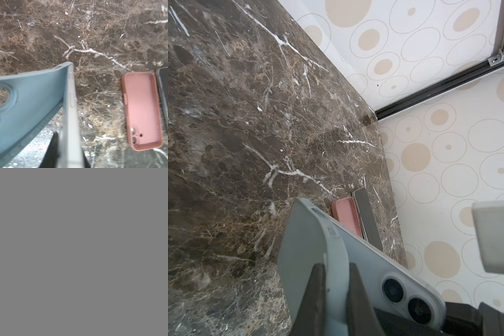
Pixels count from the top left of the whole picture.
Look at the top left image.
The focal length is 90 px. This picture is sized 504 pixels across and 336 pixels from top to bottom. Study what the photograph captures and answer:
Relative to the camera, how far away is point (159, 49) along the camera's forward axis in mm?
267

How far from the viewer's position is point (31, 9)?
183 mm

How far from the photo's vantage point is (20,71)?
16.8 cm

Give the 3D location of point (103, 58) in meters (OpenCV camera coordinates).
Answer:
(0.042, -0.052, 0.223)

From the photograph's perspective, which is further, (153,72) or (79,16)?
(153,72)

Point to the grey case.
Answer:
(29, 93)

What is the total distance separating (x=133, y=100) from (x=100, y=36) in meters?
0.151

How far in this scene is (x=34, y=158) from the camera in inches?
6.47

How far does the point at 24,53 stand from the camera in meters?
0.173

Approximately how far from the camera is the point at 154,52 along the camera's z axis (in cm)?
26.3

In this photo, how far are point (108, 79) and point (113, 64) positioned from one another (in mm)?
36

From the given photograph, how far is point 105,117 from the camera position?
0.698 ft

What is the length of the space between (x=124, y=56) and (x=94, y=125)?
15.8 centimetres

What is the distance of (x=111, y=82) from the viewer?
0.733 feet

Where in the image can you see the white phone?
(70, 110)

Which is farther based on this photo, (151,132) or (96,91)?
(151,132)

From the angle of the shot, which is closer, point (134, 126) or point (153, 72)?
point (134, 126)

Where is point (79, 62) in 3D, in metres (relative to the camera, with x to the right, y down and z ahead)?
(-0.011, -0.043, 0.206)

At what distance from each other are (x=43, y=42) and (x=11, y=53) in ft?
0.223
